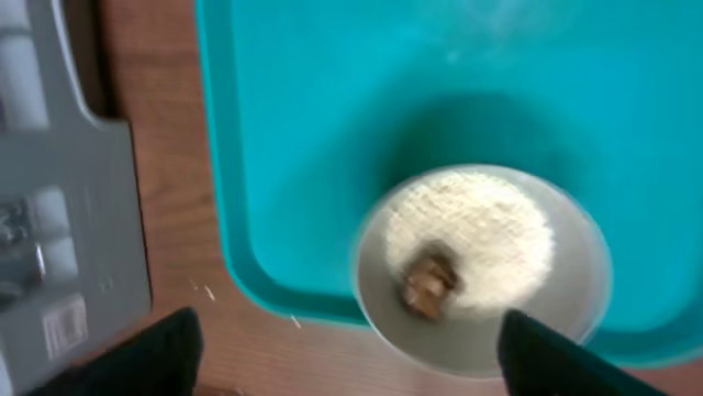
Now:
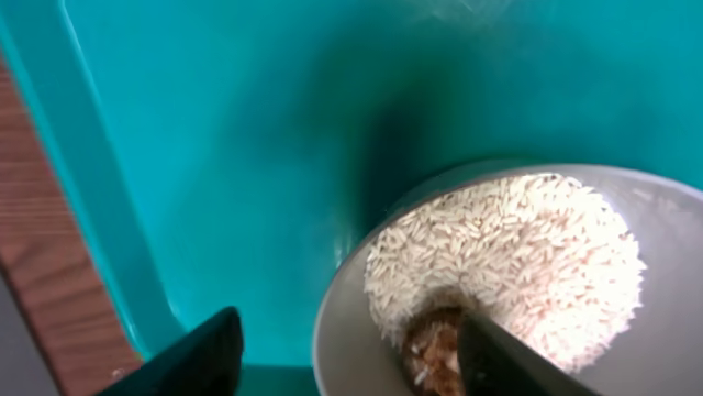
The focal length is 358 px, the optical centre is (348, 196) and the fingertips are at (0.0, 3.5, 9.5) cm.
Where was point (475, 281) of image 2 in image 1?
[452, 239]
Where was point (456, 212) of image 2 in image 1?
[445, 196]
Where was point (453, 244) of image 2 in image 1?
[442, 215]
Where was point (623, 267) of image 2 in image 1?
[542, 243]
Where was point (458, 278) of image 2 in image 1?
[443, 236]
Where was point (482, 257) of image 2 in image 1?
[458, 225]
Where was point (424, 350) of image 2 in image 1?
[417, 281]
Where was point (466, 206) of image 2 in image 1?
[451, 193]
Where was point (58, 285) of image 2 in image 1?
[174, 217]
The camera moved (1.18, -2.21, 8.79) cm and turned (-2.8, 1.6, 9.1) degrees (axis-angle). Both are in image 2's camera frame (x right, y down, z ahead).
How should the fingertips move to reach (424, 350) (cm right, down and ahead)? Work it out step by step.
In image 1: (417, 281)
Lens distortion: small
Without the rotation = (417, 281) rotated by (2.8, -1.6, -9.1) degrees = (417, 251)
Disparity in y = 251 − 350 = -99 px
Pixels from centre = 251 − 196 = 55 px
Depth = (focal length × move down − pixels from centre × move ahead) ÷ disparity = (358 × (-2.21) − 55 × 8.79) ÷ (-99) = (-791.18 − 483.45) ÷ (-99) = -1274.63 ÷ (-99) = 12.9 cm
Right of the camera = (x − centre x) × depth ÷ focal length = (424 − 348) × 12.9 ÷ 358 = 2.7 cm
Down from the camera = (y − centre y) × depth ÷ focal length = (350 − 196) × 12.9 ÷ 358 = 5.5 cm
From the fingertips = (right, down, depth) − fingertips = (2.7, 5.5, 12.9) − (0.0, 3.5, 9.5) = (2.7, 2.0, 3.4) cm
Between the fingers? no
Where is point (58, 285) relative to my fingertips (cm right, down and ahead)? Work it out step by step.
In image 1: (174, 217)
Lens distortion: small
Without the rotation = (174, 217) rotated by (2.8, -1.6, -9.1) degrees = (166, 228)
Disparity in x = 166 − 58 = 108 px
Pixels from centre = 166 − 348 = -182 px
Depth = (focal length × move right − pixels from centre × move ahead) ÷ disparity = (358 × 1.18 − (-182) × 8.79) ÷ 108 = (422.44 − (-1599.78)) ÷ 108 = 2022.22 ÷ 108 = 18.7 cm
Right of the camera ≈ -15.4 cm
Down from the camera ≈ 4.7 cm
From the fingertips = (right, down, depth) − fingertips = (-15.4, 4.7, 18.7) − (0.0, 3.5, 9.5) = (-15.4, 1.2, 9.2) cm
Between the fingers? no
